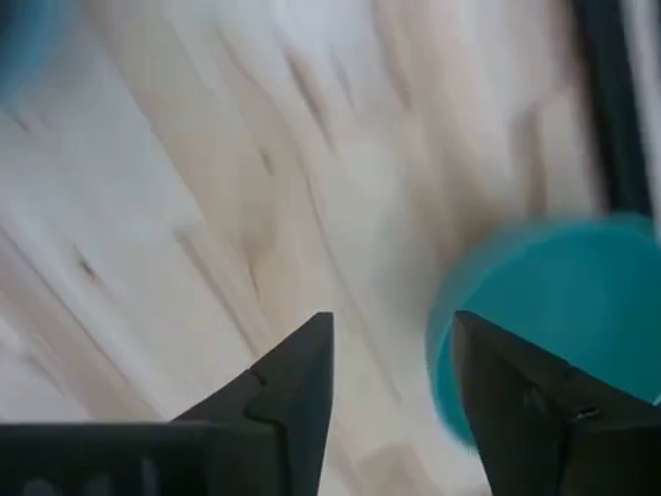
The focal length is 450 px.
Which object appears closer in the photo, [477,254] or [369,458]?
[477,254]

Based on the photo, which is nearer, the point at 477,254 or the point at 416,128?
the point at 416,128

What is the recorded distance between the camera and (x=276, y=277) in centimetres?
27.1

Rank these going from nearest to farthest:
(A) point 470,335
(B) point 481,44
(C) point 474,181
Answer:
1. (A) point 470,335
2. (B) point 481,44
3. (C) point 474,181

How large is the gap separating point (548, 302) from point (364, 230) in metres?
0.13

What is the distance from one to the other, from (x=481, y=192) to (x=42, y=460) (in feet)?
0.86

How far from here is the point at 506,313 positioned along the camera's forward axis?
286mm

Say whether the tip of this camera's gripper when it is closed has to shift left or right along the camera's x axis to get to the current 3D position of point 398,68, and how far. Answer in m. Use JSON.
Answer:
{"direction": "right", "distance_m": 0.021}

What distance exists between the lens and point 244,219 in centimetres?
25.6

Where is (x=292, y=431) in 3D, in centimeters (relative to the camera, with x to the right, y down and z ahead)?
(-0.5, 2.5, 6.1)

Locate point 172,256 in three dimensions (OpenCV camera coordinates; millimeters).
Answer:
(-90, 5, 259)

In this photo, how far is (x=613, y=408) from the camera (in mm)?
60

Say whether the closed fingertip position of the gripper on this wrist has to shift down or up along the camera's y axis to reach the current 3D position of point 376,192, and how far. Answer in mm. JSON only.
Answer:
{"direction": "up", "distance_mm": 51}

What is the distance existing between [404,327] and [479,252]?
0.229 feet

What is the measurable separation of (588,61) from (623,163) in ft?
0.21

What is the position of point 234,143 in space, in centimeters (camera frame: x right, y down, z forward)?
(-5.1, -5.5, 24.0)

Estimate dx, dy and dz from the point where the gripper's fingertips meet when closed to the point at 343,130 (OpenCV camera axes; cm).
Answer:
(-0.8, -8.3, 13.6)

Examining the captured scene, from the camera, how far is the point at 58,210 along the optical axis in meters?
0.24

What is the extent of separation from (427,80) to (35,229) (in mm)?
226

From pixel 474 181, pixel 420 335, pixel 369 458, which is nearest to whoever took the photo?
pixel 474 181

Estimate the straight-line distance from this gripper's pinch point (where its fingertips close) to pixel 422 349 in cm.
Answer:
20.6

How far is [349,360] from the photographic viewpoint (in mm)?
298

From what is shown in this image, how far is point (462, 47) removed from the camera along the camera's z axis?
0.24 metres

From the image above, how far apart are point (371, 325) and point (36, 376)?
20.7cm

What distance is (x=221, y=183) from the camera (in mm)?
247

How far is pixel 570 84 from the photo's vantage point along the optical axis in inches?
9.79
